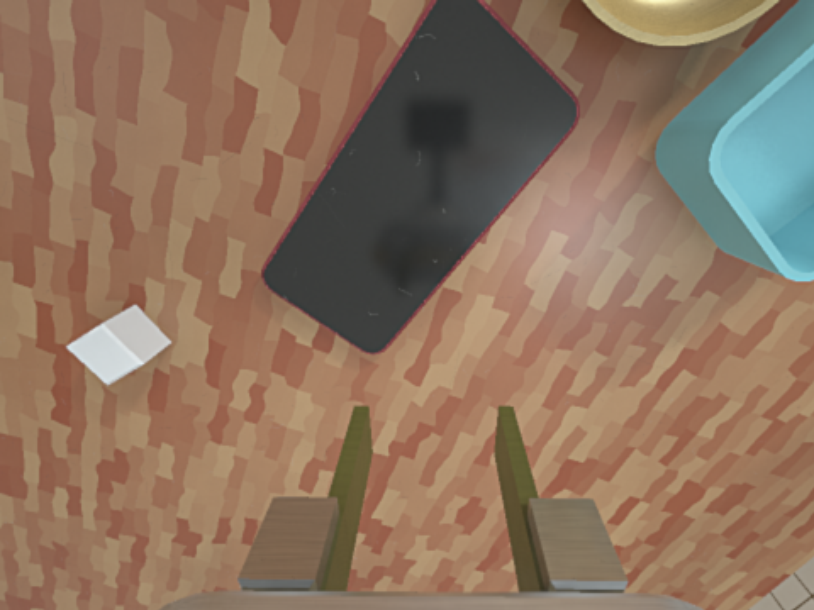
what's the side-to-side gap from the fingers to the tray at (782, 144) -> 15.2cm to the right, more or less.
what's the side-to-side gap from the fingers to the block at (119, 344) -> 15.3cm to the left, more or less.
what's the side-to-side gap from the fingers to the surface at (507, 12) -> 2.9cm to the right, more or less.
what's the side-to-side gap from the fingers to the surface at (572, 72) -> 5.7cm to the right, more or less.
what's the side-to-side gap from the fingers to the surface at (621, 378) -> 10.8cm to the right, more or less.
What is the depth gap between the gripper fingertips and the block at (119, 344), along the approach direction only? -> 6.1cm along the approach axis.
